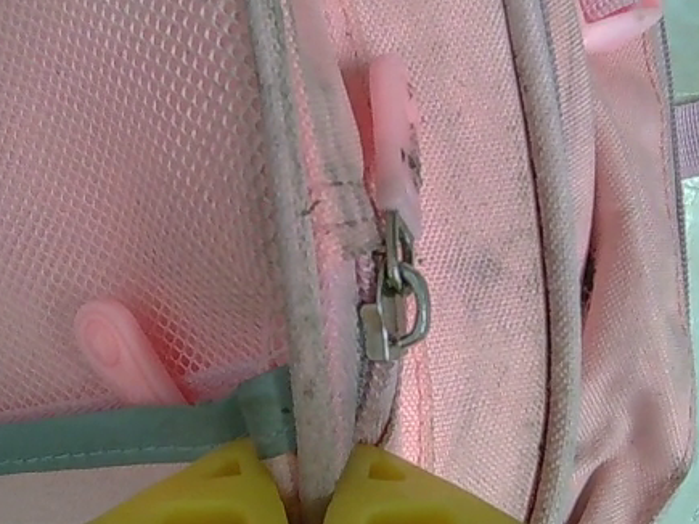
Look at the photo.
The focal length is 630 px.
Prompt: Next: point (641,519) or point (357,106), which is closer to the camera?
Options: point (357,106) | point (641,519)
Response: point (357,106)

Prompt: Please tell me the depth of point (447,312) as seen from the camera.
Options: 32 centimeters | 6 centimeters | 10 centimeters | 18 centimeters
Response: 10 centimeters

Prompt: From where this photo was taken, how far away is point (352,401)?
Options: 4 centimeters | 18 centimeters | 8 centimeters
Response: 8 centimeters

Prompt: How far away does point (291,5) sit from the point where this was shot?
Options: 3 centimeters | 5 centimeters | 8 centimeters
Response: 8 centimeters

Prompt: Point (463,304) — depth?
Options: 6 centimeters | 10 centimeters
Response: 10 centimeters

